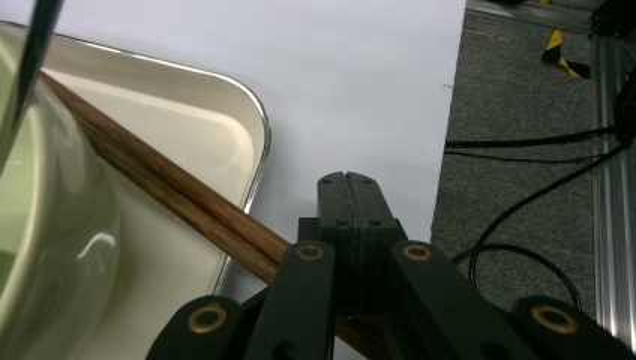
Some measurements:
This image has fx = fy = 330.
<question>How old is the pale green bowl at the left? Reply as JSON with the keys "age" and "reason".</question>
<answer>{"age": null, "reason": "The photo can't show how old the bowl is."}</answer>
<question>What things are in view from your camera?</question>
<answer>You can see a pale green bowl, a cream tray with a shiny rim, brown wooden sticks, a white surface, black cables, a metal rail, grey carpet and your own black gripper.</answer>
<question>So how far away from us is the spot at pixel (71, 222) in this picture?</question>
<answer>approx. 2.6 in</answer>
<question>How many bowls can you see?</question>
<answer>You can see one bowl.</answer>
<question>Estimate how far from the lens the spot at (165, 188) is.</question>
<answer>approx. 3.8 in</answer>
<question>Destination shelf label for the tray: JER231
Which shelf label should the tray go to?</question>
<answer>Shelf label JER231.</answer>
